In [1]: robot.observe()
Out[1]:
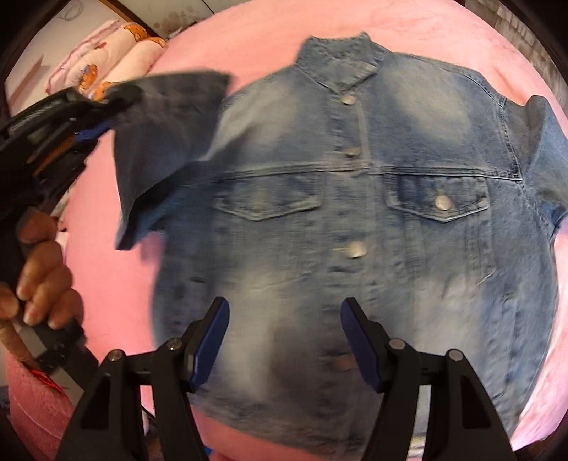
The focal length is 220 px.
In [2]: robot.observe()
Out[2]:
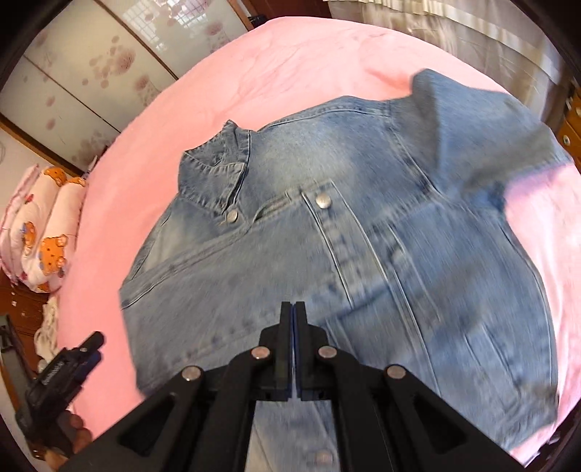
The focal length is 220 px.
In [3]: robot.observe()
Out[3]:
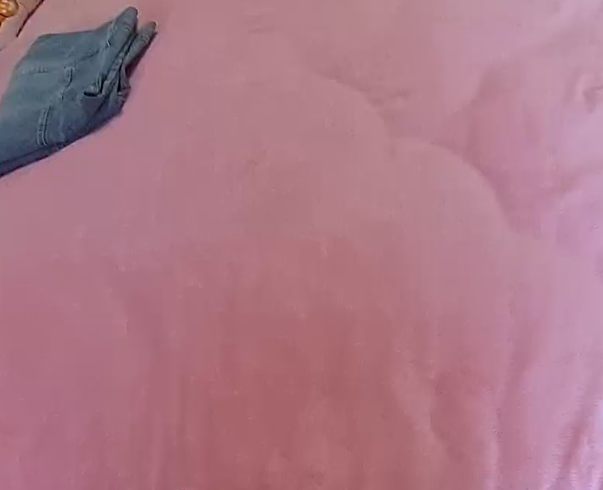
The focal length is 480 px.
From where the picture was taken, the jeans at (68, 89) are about 0.636 m away.
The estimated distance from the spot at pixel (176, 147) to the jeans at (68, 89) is 0.284 m.
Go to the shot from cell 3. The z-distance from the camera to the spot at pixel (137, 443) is 0.353 m.
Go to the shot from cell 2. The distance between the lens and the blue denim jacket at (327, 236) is 0.214 m.
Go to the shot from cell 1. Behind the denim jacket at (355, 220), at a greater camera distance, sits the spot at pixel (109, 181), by 0.253 m.
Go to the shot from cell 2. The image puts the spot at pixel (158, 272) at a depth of 0.294 m.
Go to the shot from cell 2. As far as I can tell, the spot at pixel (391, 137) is 0.220 m from the camera.
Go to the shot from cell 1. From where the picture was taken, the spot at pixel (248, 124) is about 0.269 m away.
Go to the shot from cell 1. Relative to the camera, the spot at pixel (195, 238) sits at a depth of 0.257 m.
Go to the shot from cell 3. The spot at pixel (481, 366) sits 0.318 m from the camera.
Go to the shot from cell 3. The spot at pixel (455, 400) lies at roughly 0.310 m from the camera.
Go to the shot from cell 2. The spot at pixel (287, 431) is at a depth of 0.162 m.
